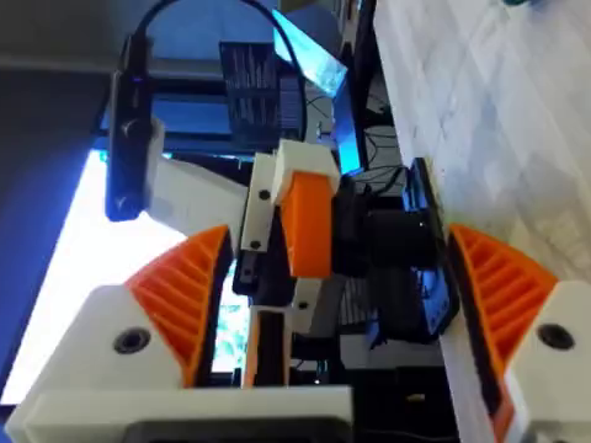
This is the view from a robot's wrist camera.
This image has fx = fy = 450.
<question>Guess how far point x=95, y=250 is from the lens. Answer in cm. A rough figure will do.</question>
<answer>233 cm, roughly.</answer>
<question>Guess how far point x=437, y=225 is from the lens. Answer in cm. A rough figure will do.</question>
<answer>44 cm, roughly.</answer>
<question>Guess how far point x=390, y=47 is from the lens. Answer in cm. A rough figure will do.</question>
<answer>67 cm, roughly.</answer>
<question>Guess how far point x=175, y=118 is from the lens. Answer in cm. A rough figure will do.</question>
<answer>267 cm, roughly.</answer>
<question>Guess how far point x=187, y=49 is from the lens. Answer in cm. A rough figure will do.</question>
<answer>266 cm, roughly.</answer>
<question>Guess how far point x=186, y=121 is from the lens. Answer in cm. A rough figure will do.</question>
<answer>266 cm, roughly.</answer>
